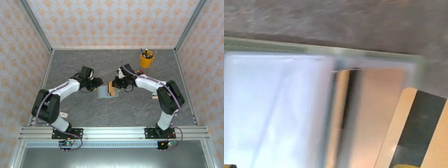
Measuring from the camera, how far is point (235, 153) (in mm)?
141

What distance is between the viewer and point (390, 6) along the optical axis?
0.623ft

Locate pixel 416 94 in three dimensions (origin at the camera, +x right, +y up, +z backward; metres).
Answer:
(0.035, -0.004, -0.138)

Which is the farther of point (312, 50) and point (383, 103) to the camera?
point (383, 103)

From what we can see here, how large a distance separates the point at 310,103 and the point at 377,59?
0.179ft

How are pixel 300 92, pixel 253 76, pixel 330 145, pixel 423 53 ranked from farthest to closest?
pixel 423 53 > pixel 330 145 > pixel 300 92 > pixel 253 76

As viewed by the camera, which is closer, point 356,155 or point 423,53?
point 356,155

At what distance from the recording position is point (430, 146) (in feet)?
0.456

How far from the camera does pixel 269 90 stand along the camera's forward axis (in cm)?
14.2

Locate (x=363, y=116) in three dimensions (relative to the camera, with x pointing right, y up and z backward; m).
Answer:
(0.016, -0.019, -0.189)

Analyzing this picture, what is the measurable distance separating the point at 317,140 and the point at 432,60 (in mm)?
115

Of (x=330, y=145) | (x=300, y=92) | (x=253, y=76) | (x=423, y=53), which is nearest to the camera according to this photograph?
(x=253, y=76)

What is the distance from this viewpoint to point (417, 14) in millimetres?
208

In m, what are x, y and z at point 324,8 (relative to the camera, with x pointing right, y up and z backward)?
(-0.006, 0.040, -0.159)

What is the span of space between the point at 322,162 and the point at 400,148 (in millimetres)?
54

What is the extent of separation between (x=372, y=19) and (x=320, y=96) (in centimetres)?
5.8

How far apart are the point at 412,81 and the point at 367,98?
54 millimetres

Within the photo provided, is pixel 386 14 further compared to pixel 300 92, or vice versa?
pixel 386 14

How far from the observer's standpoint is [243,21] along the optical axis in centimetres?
13.3

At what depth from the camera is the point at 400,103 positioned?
0.461 ft

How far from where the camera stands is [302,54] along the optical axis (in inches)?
5.89

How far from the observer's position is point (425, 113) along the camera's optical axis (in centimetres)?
13.8
